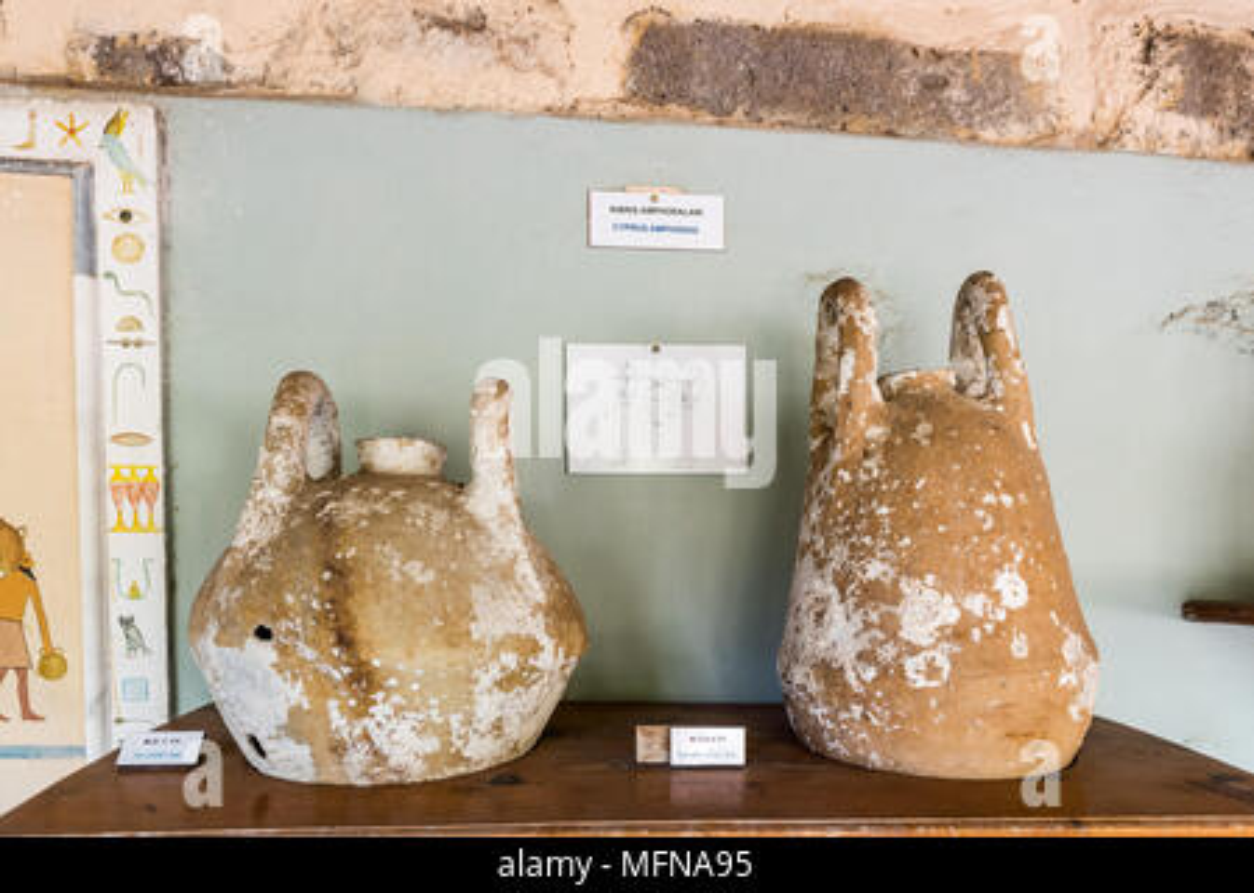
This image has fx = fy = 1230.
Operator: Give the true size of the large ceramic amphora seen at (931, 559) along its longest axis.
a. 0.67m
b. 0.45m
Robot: a
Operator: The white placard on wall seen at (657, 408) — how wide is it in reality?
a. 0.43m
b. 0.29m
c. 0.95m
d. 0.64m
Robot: b
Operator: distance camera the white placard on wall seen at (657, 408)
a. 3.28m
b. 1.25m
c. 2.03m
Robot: c
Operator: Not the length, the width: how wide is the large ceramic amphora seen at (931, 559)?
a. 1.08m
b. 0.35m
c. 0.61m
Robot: b
